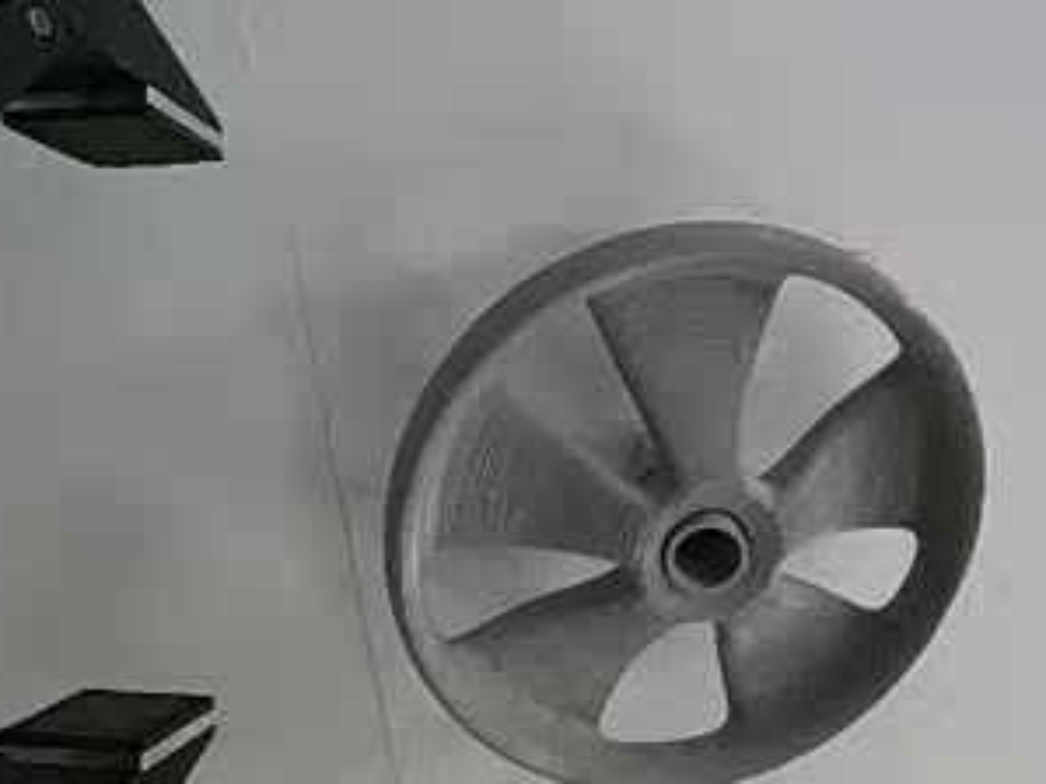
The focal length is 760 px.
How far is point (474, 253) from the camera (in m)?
0.40
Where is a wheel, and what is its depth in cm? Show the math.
Pixel: (697, 530)
Opposite edges: (386, 509), (981, 509)
Size in the image = 981 − 386 = 595 px
Real size ≈ 27.1 cm
Distance from the camera = focal length × real size / size in the image = 760 × 27.1 / 595 = 34.6 cm
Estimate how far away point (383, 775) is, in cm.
51.8
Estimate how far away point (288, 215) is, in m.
0.39
